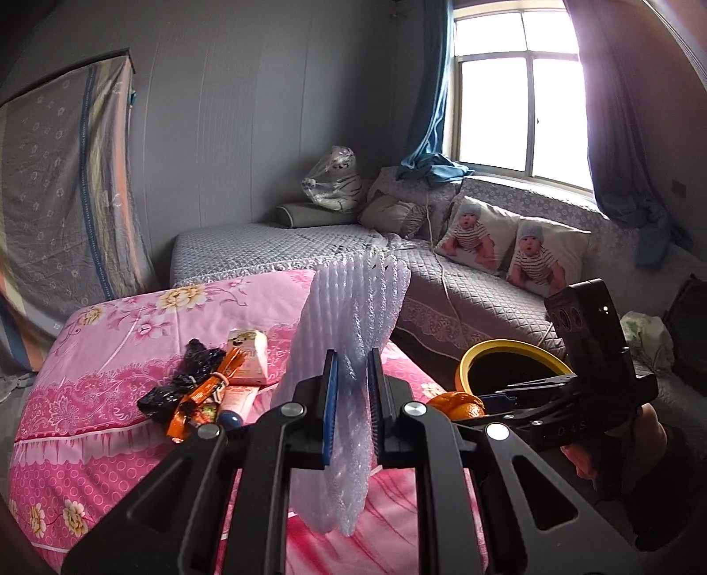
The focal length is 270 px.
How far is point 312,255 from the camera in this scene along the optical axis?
1265 millimetres

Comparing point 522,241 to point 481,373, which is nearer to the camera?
point 481,373

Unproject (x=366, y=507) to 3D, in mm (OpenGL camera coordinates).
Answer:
(12, -207, -195)

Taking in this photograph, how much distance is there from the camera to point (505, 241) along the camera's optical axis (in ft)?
4.049

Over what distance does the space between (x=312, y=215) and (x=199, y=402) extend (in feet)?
5.775

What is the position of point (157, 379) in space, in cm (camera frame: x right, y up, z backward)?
(-29.7, -13.9, -31.5)

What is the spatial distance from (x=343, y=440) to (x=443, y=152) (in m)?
2.377

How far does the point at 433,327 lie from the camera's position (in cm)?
106.2

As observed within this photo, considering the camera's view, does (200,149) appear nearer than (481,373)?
No

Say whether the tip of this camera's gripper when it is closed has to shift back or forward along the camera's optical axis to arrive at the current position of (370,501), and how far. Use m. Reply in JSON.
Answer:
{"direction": "forward", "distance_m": 0.070}

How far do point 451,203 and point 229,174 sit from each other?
1547 millimetres

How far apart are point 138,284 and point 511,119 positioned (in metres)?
2.747

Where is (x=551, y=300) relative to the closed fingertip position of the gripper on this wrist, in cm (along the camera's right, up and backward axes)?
(18.1, 2.3, -7.0)

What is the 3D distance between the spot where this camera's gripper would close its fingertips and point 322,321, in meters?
0.024

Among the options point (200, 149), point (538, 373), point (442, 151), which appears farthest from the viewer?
point (442, 151)

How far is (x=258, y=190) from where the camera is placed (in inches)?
73.31

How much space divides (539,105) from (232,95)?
2.245 meters

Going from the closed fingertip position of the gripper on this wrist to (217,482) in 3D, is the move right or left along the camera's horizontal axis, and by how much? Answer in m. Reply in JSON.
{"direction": "left", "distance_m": 0.035}

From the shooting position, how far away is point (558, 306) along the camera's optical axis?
0.612 feet

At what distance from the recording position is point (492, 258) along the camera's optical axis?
1.237 meters

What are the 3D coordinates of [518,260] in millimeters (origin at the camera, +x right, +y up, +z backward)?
(802, 134, -1144)

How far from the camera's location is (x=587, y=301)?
0.134 metres

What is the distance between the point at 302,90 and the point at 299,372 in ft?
7.455

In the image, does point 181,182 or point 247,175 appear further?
point 247,175

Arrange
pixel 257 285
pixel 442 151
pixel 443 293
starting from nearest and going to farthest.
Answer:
pixel 257 285 < pixel 443 293 < pixel 442 151

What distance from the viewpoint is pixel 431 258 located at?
1.345 meters

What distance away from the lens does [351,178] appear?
201.0cm
